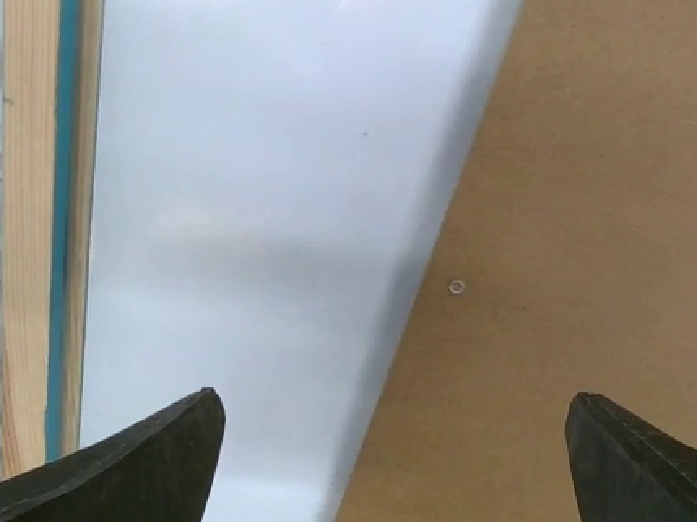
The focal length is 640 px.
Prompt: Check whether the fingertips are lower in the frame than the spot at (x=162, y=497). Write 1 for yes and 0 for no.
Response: 0.

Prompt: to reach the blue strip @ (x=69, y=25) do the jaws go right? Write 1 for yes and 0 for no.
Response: 0

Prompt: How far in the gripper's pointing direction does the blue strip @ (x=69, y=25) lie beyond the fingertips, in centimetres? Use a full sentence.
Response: In the pointing direction, the distance still to close between the jaws and the blue strip @ (x=69, y=25) is 9.6 centimetres.

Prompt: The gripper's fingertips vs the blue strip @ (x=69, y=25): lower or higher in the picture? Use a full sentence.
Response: In the picture, the gripper's fingertips appear lower than the blue strip @ (x=69, y=25).

